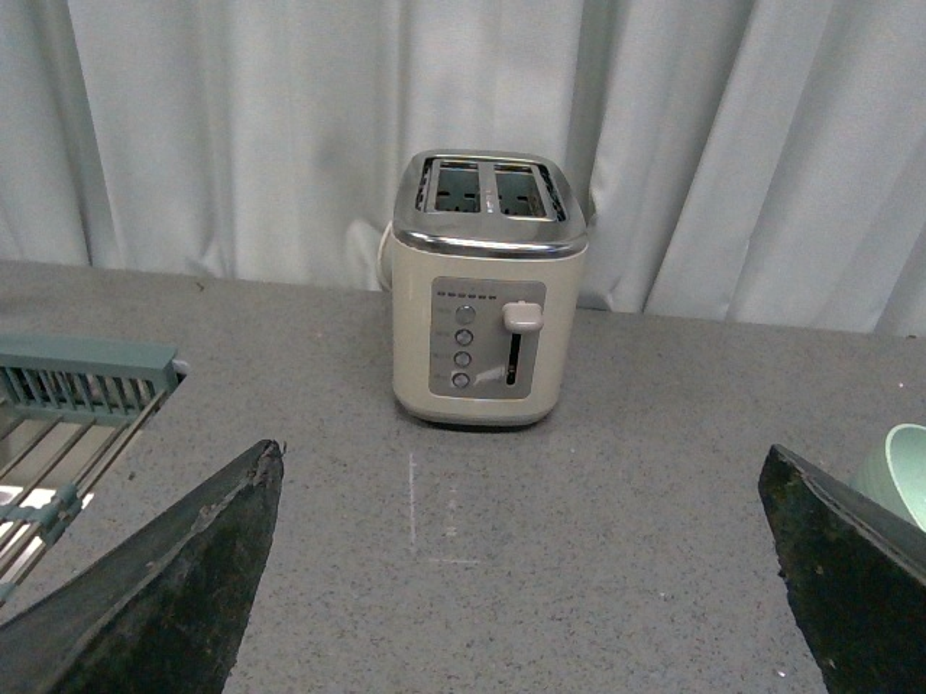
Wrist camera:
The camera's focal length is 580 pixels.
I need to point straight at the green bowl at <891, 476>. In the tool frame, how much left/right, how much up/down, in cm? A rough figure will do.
26 cm to the right, 18 cm down
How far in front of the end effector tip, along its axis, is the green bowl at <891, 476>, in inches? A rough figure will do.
8 in
